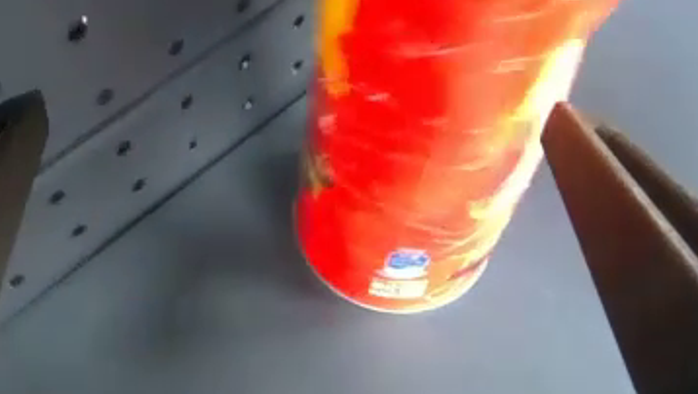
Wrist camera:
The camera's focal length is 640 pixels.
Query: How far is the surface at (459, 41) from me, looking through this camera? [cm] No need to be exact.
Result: The camera is 11 centimeters from the surface at (459, 41).
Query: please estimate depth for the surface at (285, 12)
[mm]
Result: The camera is 207 millimeters from the surface at (285, 12).
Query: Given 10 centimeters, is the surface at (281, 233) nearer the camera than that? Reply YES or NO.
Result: NO
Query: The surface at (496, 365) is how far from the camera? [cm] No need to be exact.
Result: Around 22 centimeters.
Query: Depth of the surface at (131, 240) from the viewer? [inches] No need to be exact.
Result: Roughly 9 inches from the viewpoint.
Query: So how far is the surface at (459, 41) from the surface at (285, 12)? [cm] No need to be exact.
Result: Roughly 11 centimeters.
